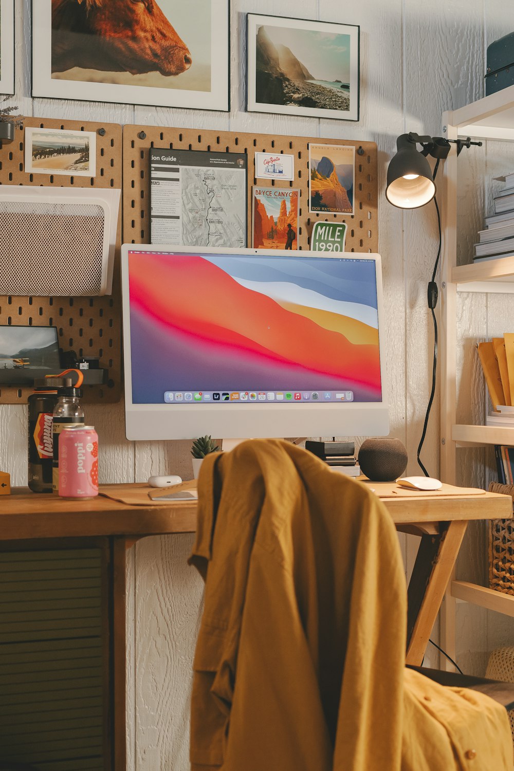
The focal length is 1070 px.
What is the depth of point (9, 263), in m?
2.35
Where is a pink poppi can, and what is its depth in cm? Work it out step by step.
Pixel: (78, 462)
Endpoints: (77, 497), (78, 425)
Apparent size = √((78 - 77)² + (497 - 425)²) = 72 px
Physical size ≈ 13.9 cm
Distance from the camera = focal length · physical size / apparent size = 1070 · 13.9 / 72 = 206.6 cm
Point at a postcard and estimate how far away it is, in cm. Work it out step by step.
Pixel: (60, 152)
Endpoints: (24, 149), (95, 155)
Apparent size = √((95 - 24)² + (155 - 149)²) = 71 px
Physical size ≈ 16.0 cm
Distance from the camera = focal length · physical size / apparent size = 1070 · 16.0 / 71 = 241.1 cm
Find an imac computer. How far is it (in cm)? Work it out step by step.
Pixel: (251, 343)
Endpoints: (124, 334), (383, 352)
Apparent size = √((383 - 124)² + (352 - 334)²) = 260 px
Physical size ≈ 56.9 cm
Distance from the camera = focal length · physical size / apparent size = 1070 · 56.9 / 260 = 234.2 cm
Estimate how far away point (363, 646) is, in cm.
156.4
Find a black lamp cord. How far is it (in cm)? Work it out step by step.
Pixel: (432, 308)
Endpoints: (424, 475), (438, 158)
Apparent size = √((438 - 424)² + (475 - 158)²) = 317 px
Physical size ≈ 78.5 cm
Distance from the camera = focal length · physical size / apparent size = 1070 · 78.5 / 317 = 265.0 cm
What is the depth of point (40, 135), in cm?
240.3
